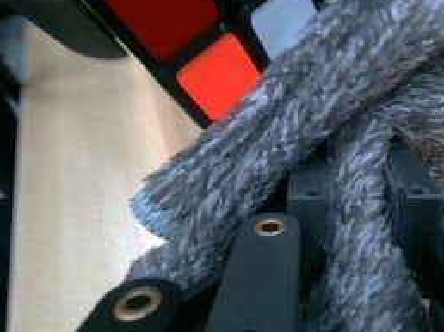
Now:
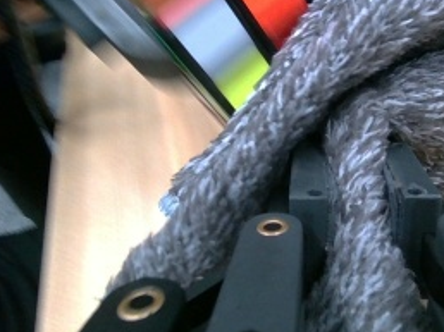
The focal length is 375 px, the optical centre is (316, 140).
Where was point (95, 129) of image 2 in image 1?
[65, 94]
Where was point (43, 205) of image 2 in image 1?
[11, 177]
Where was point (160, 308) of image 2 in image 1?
on the gripper
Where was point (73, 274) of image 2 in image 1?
[46, 258]
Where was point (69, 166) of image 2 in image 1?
[37, 135]
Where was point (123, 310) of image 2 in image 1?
on the gripper
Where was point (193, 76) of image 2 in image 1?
moved
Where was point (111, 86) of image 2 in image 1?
hidden
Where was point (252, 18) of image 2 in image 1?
moved
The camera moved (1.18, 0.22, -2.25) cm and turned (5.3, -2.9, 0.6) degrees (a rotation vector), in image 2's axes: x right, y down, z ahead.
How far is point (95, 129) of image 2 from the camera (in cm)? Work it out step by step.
Same point in image 1: (65, 94)
Lens distortion: small
Corrected for the turn = (65, 94) rotated by (-5.3, 2.9, -0.6) degrees = (93, 132)
Shift in y = 132 − 129 = 3 px, too small to triangulate
Depth ≈ 27.9 cm
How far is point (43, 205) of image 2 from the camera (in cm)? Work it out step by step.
Same point in image 1: (11, 177)
Lens distortion: small
Corrected for the turn = (11, 177) rotated by (-5.3, 2.9, -0.6) degrees = (38, 213)
Shift in y = 213 − 205 = 8 px, too small to triangulate
Depth ≈ 43.4 cm
